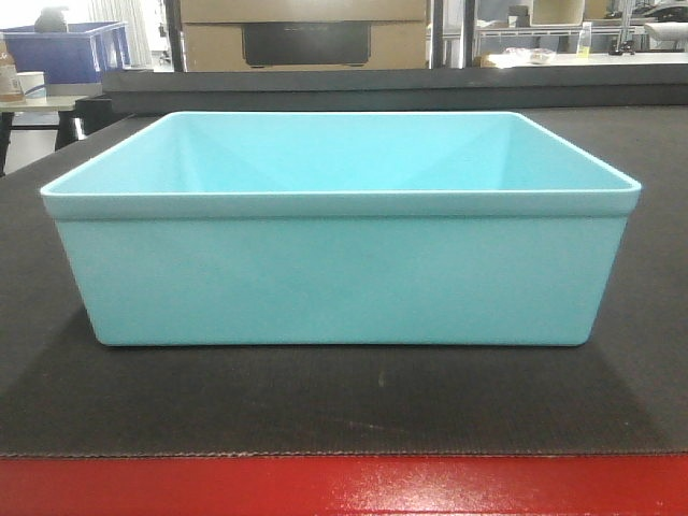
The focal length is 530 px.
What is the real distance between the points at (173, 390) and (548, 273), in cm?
21.8
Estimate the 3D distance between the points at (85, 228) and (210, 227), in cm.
6.7
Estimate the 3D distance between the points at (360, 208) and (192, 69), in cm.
91.5
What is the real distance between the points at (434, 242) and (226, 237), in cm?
11.4
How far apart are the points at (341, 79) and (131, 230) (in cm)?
83.7
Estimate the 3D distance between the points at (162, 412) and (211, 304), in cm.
6.4
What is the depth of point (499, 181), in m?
0.503
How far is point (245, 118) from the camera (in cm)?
49.4
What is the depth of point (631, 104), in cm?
104.5
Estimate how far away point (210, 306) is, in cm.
30.7
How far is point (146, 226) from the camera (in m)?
0.285
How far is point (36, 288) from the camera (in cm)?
40.5
